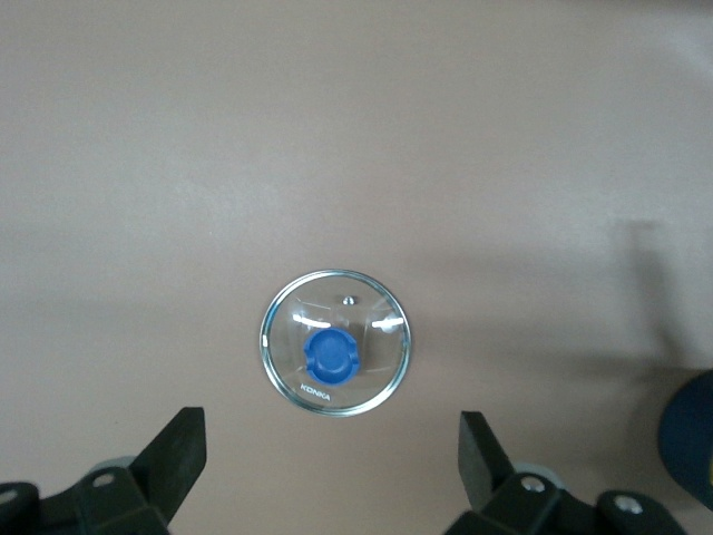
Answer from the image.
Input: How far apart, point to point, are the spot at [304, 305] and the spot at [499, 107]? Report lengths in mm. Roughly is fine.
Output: around 311 mm
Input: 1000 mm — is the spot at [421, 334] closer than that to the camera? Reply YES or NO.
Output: YES
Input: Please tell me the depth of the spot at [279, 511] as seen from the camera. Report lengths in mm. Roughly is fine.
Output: around 521 mm
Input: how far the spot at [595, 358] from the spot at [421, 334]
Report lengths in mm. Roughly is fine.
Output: around 204 mm
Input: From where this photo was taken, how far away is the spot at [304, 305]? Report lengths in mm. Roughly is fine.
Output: around 498 mm
